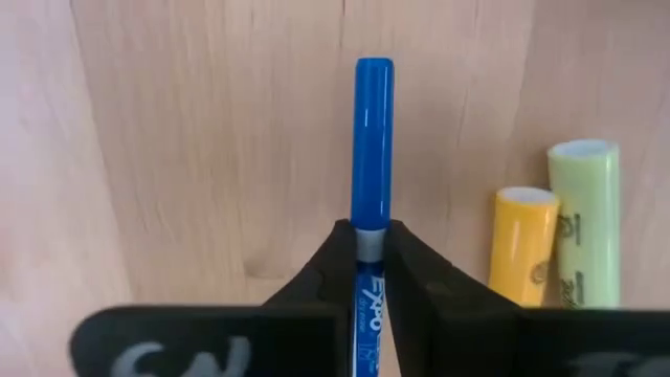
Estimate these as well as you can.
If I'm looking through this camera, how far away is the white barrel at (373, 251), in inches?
3.8

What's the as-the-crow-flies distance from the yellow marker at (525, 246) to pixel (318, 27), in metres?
0.095

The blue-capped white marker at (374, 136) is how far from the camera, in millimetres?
93

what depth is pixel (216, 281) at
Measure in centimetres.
12.5

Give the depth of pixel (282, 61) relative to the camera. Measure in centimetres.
10.7

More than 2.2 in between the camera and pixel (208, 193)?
Yes.

